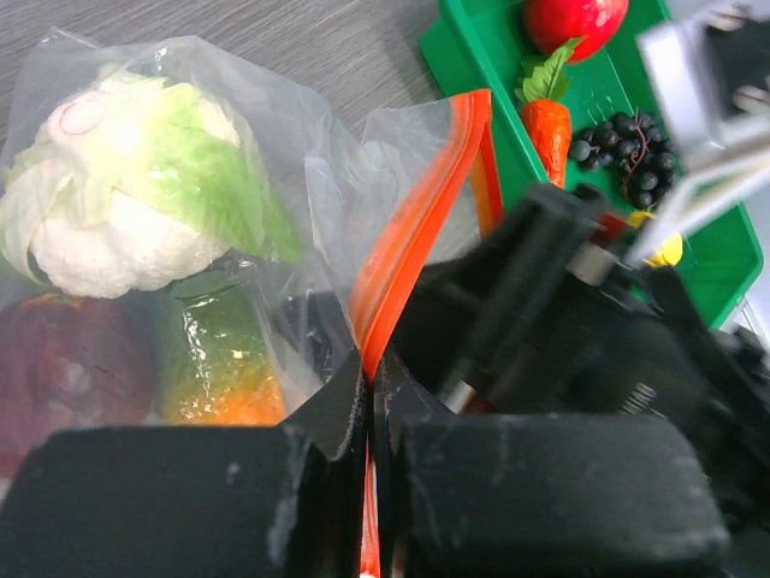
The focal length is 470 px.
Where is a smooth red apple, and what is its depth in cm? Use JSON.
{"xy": [555, 23], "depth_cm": 38.2}
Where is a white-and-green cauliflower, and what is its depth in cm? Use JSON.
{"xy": [140, 181], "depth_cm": 19.2}
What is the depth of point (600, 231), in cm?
13.6
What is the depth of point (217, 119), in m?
0.213
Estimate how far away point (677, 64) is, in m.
0.118
